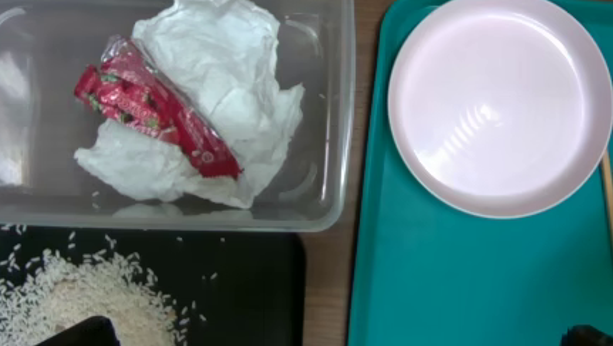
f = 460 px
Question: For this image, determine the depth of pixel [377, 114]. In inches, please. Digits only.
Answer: 15.1

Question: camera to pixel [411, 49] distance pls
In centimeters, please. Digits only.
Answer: 37.5

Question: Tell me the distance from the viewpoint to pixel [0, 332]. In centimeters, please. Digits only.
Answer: 39.3

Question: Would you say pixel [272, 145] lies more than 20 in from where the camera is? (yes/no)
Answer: no

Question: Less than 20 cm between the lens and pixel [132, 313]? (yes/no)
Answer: no

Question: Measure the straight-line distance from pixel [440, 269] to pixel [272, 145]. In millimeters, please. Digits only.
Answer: 174

